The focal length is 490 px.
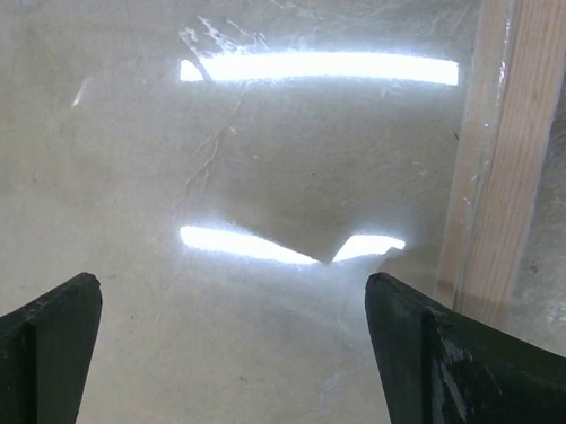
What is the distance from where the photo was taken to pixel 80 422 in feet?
0.801

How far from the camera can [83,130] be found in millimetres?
192

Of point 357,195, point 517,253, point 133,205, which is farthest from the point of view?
point 133,205

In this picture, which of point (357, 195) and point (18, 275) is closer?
point (357, 195)

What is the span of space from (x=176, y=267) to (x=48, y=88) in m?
0.089

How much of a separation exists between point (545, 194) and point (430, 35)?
5.7cm

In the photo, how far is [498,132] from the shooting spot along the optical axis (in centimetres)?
13.2

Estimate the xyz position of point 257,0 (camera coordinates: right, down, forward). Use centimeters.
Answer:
(-0.9, -6.7, 15.8)

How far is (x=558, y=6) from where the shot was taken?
0.393 ft

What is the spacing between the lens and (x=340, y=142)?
0.534 feet

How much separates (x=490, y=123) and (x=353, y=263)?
0.063 meters

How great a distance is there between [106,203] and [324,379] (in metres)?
0.113

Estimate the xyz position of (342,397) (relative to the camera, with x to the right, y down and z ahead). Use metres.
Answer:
(0.023, 0.072, 0.190)

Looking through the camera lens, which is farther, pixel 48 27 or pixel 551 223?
pixel 48 27

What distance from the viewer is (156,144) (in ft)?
0.602

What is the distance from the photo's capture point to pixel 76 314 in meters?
0.120

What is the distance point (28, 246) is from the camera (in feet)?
0.721

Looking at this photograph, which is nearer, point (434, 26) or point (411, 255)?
point (434, 26)

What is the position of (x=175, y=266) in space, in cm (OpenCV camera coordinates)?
(-4.4, 2.2, 19.7)

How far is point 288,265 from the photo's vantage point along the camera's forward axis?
18.1cm

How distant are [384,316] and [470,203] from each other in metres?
0.045

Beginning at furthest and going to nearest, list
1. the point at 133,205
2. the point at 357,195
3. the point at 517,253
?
the point at 133,205 → the point at 357,195 → the point at 517,253

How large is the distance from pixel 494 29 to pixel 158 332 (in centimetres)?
16.7
